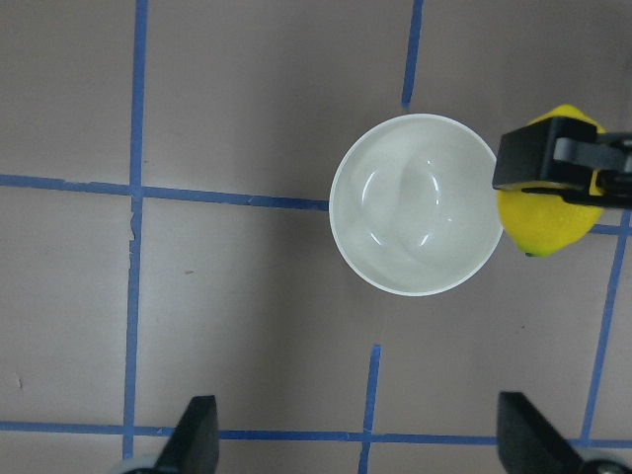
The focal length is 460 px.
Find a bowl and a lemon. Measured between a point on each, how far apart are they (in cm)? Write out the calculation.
Bowl: at (416, 224), depth ≈ 45.8 cm
Lemon: at (540, 222), depth ≈ 30.0 cm
Difference across the image ≈ 5.0 cm
Depth difference = 45.8 - 30.0 = 15.8 cm
Total distance = sqrt(difference across the image^2 + depth difference^2) = sqrt(5.0^2 + 15.8^2) = 16.6 cm
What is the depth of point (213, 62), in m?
0.411
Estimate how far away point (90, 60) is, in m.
0.403
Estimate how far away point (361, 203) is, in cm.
44.4
